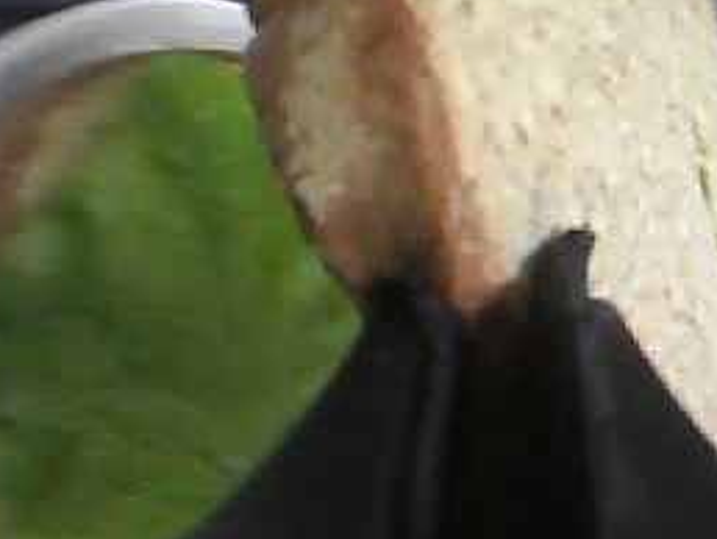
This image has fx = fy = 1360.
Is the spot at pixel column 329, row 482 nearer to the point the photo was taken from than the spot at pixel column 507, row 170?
Yes

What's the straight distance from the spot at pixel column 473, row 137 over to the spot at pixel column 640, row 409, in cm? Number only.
3

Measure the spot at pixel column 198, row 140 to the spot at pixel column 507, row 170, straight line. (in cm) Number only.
17

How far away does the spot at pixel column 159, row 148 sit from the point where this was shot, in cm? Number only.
28

